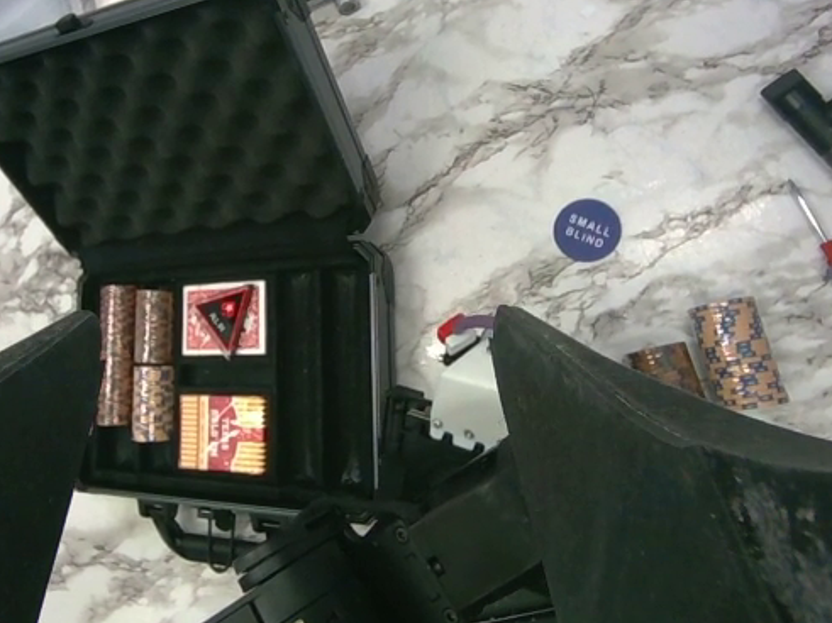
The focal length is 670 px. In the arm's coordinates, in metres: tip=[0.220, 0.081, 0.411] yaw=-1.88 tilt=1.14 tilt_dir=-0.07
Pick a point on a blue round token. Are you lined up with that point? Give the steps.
Blue round token: at (585, 226)
Where the gripper would land if it went straight down: (568, 362)
Error right in the picture ≈ 0.021 m
Error up in the picture ≈ 0.101 m
Picture right, in the arm's axes = (cos(yaw), sin(yaw)) = (cos(-1.88), sin(-1.88)) = (-0.304, -0.953)
Picture up, in the arm's axes = (-sin(yaw), cos(yaw)) = (0.953, -0.304)
Move = error right × picture right + error up × picture up = 0.021 × (-0.304, -0.953) + 0.101 × (0.953, -0.304) = (0.090, -0.051) m
Goal = tip + move = (0.220, 0.081) + (0.090, -0.051) = (0.310, 0.030) m
Length of the move = √(0.090² + (-0.051)²) = 0.103 m
Lined up (within 0.02 m)? 0.103 ≥ 0.02, so no
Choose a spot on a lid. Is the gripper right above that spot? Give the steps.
Lid: at (178, 109)
Where the gripper would land if it went straight down: (568, 362)
Error right in the picture ≈ -0.245 m
Error up in the picture ≈ 0.196 m
Picture right, in the arm's axes = (cos(yaw), sin(yaw)) = (cos(-1.88), sin(-1.88)) = (-0.304, -0.953)
Picture up, in the arm's axes = (-sin(yaw), cos(yaw)) = (0.953, -0.304)
Move = error right × picture right + error up × picture up = -0.245 × (-0.304, -0.953) + 0.196 × (0.953, -0.304) = (0.261, 0.174) m
Goal = tip + move = (0.220, 0.081) + (0.261, 0.174) = (0.481, 0.255) m
Length of the move = √(0.261² + 0.174²) = 0.314 m
Lined up (within 0.02 m)? 0.314 ≥ 0.02, so no
